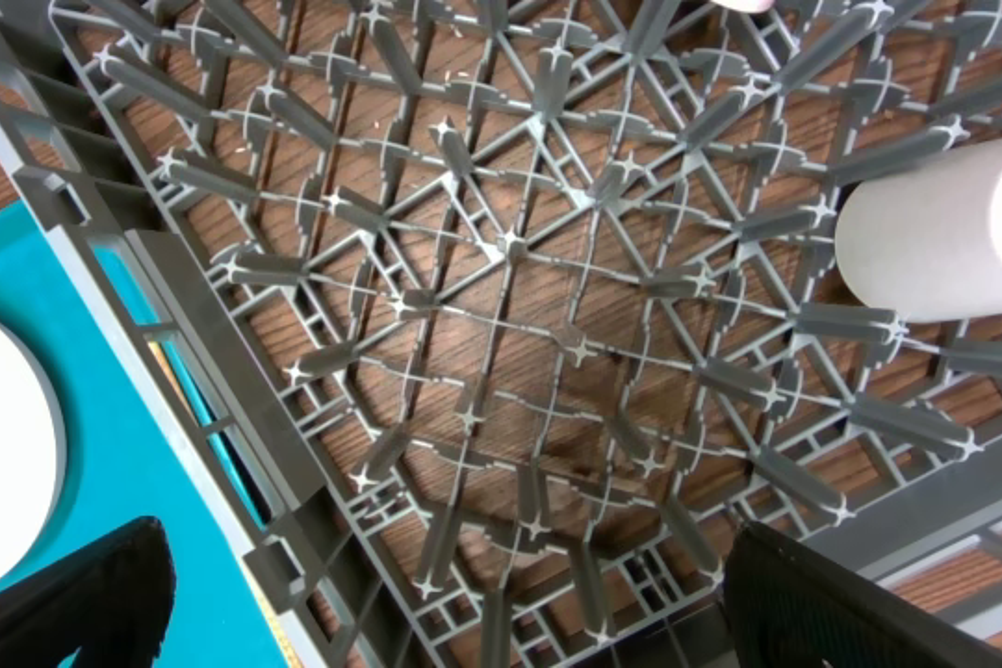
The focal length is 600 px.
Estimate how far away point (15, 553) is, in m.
0.357
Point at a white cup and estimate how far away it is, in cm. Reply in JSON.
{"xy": [952, 221], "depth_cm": 21.6}
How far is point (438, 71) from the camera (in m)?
0.320
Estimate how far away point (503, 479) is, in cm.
33.5
